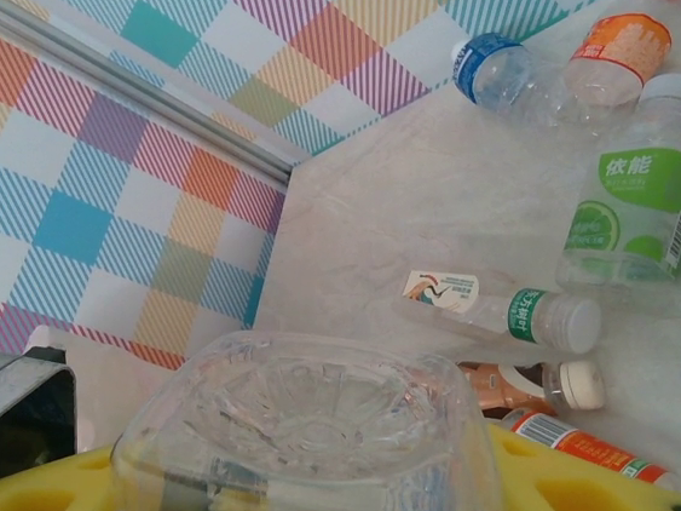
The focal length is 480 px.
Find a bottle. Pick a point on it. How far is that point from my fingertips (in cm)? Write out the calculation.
Where the fingertips would meet: pixel (299, 458), depth: about 9.3 cm
Bottle: pixel (627, 46), depth: about 34.9 cm
Forward = object depth - fingertip depth = 34.9 - 9.3 = 25.6 cm
Right of the fingertips: about 24.7 cm
Down from the fingertips: about -20.7 cm
Total distance = sqrt(forward^2 + right^2 + down^2) = sqrt(25.6^2 + 24.7^2 + (-20.7)^2) = 41.2 cm
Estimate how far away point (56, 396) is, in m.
0.100
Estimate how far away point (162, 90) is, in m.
0.764
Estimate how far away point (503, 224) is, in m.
0.442
